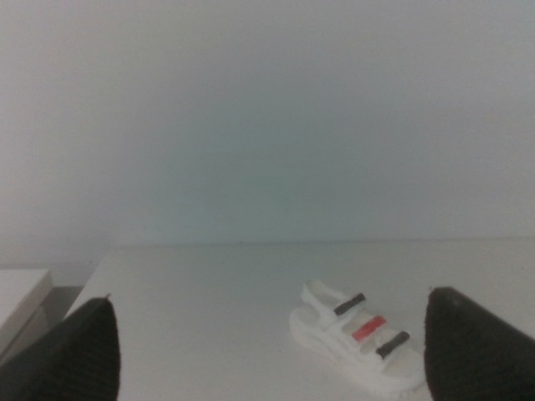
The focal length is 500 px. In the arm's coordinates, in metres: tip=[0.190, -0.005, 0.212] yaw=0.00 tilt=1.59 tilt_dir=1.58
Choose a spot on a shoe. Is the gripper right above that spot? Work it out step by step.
Shoe: at (358, 350)
Where the gripper would land: below the picture
Error right in the picture ≈ 0.074 m
Error up in the picture ≈ 0.227 m
Picture right, in the arm's axes = (cos(yaw), sin(yaw)) = (cos(0.00), sin(0.00)) = (1.000, 0.000)
Picture up, in the arm's axes = (-sin(yaw), cos(yaw)) = (0.000, 1.000)
Move = error right × picture right + error up × picture up = 0.074 × (1.000, 0.000) + 0.227 × (0.000, 1.000) = (0.074, 0.227) m
New position = tip + move = (0.190, -0.005) + (0.074, 0.227) = (0.264, 0.222) m
Distance to move = √(0.074² + 0.227²) = 0.239 m
Lined up (within 0.02 m)? 0.239 ≥ 0.02, so no
